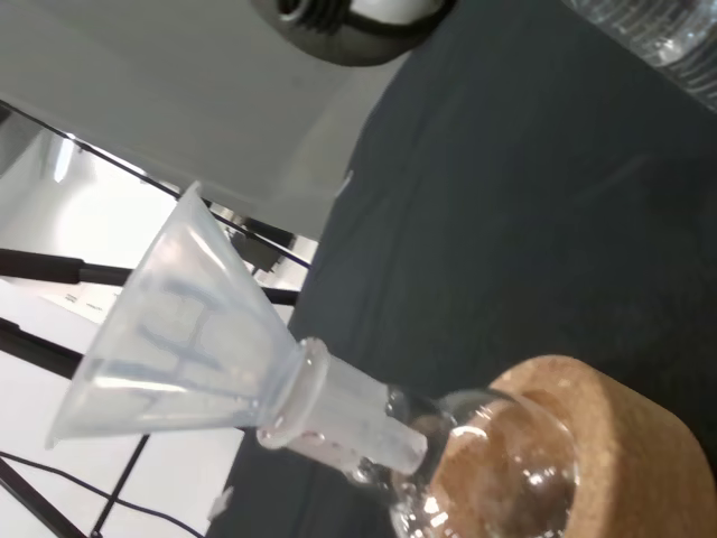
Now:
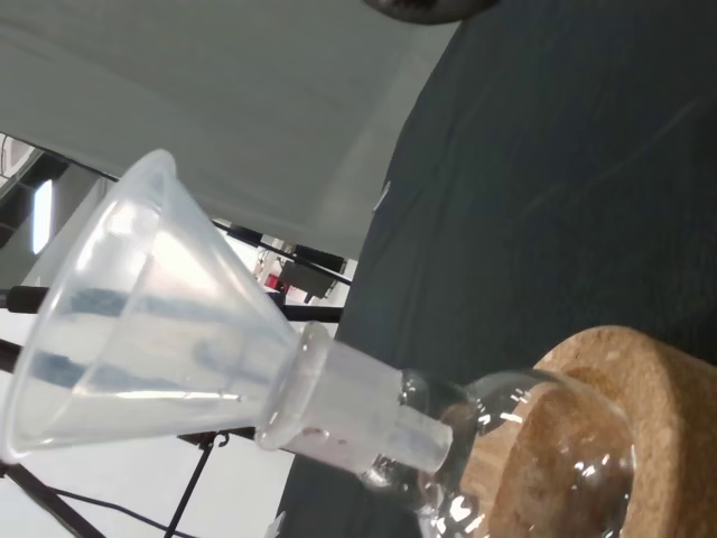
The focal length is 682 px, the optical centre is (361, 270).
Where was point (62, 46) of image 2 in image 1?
out of view
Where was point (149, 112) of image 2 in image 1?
[109, 73]
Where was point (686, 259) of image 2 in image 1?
[630, 297]
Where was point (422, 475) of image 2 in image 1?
[397, 475]
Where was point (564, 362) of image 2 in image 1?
[521, 383]
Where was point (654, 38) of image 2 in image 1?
[619, 86]
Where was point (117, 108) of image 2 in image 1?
[76, 65]
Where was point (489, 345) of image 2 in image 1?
[446, 350]
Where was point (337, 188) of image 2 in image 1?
[296, 168]
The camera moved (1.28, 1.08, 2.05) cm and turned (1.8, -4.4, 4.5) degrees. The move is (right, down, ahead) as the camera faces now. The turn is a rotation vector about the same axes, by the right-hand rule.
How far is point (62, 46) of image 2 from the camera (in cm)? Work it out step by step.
In image 1: out of view, so can't triangulate
Depth ≈ 144.5 cm
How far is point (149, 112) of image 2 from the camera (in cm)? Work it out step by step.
In image 1: (109, 73)
Lens distortion: small
Without the rotation = (109, 73) rotated by (-1.8, 4.4, -4.5) degrees = (155, 118)
Parallax in x = 155 - 149 = 6 px, too small to triangulate
Depth ≈ 164.3 cm
